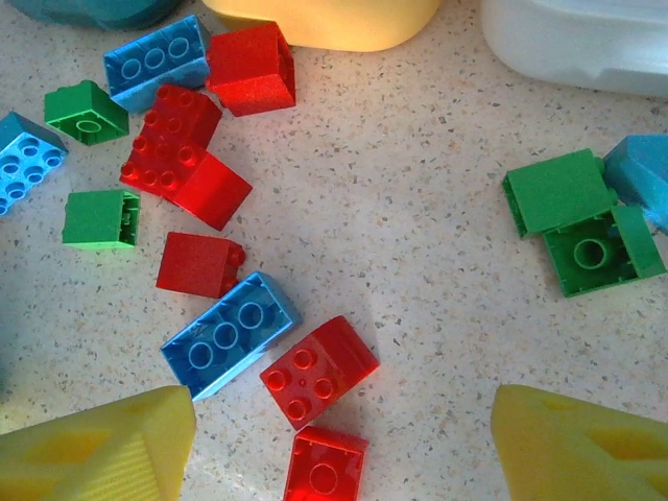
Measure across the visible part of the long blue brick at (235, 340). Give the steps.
Physical size ≈ 3.4 cm
Edge pixels: (209, 308), (253, 362)
Apparent size = √((253 - 209)² + (362 - 308)²) = 70 px
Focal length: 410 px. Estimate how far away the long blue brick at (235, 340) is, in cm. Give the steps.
Distance = focal length × physical size / apparent size = 410 × 3.4 / 70 = 19.9 cm
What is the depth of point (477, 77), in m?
0.218
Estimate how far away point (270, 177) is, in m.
0.233
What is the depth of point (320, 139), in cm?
23.1
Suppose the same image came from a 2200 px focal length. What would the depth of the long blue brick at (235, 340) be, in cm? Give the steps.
Distance = focal length × physical size / apparent size = 2200 × 3.4 / 70 = 106.9 cm
